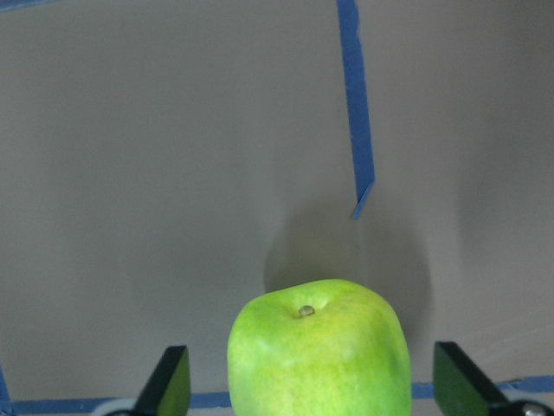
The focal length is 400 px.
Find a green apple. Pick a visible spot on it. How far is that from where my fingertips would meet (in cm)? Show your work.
Where the fingertips would meet: at (308, 354), depth ~ 16.0 cm
Green apple: at (316, 348), depth ~ 16.3 cm
Ahead = object depth - fingertip depth = 16.3 - 16.0 = 0.3 cm
Right of the fingertips ~ 0.3 cm
Down from the fingertips ~ -0.1 cm
Distance = sqrt(ahead**2 + right**2 + down**2) = sqrt(0.3**2 + 0.3**2 + (-0.1)**2) = 0.4 cm
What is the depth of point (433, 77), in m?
0.19
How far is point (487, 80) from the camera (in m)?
0.19
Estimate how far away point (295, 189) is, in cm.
20.7
